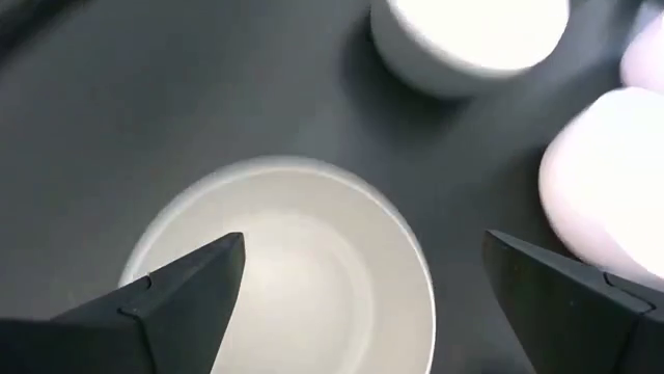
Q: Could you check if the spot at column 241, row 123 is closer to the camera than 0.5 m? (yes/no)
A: yes
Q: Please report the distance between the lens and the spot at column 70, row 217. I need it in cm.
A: roughly 21.4 cm
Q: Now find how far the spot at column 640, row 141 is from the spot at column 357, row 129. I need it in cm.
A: roughly 27.0 cm
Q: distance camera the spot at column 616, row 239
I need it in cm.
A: roughly 24.2 cm
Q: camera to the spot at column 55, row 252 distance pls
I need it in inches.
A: roughly 8.1 in
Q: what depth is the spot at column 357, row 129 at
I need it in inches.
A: roughly 11.2 in
